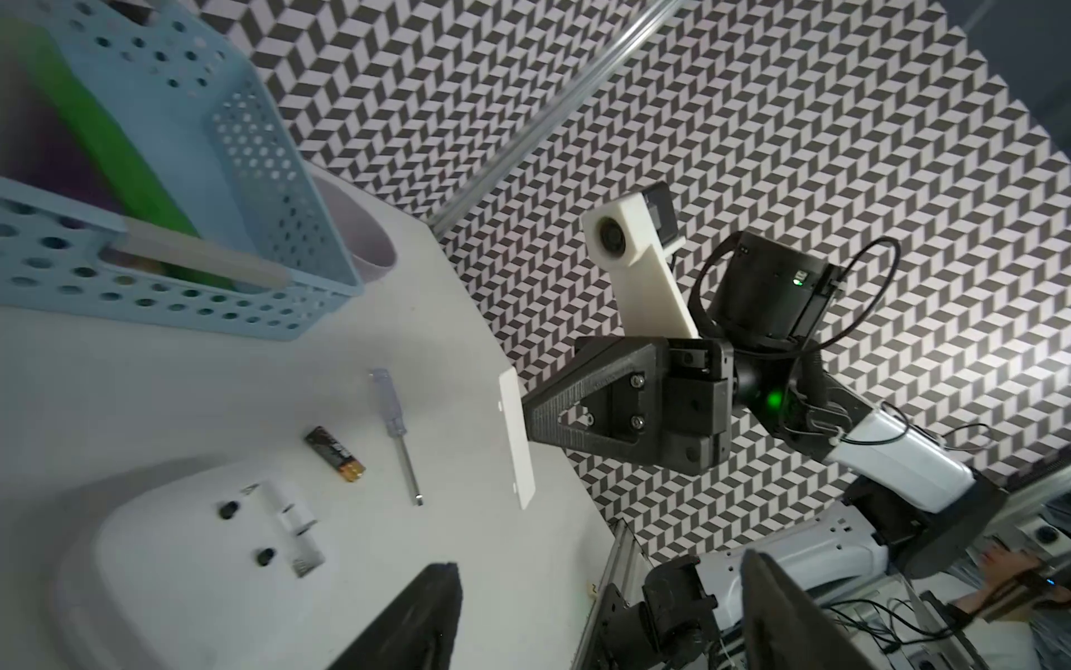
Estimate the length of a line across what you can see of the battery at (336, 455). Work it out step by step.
Actual size ~ 5.3 cm
Edges: (310, 431), (359, 477)
Apparent size = sqrt((359 - 310)**2 + (477 - 431)**2) = 67 px
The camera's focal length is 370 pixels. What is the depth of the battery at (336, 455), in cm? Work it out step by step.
Depth = focal length * actual size / apparent size = 370 * 5.3 / 67 = 29.3 cm
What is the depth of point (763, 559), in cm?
8.7
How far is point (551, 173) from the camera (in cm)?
79.7
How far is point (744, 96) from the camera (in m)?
0.69
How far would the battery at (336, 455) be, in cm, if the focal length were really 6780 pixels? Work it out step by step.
Depth = focal length * actual size / apparent size = 6780 * 5.3 / 67 = 536.3 cm
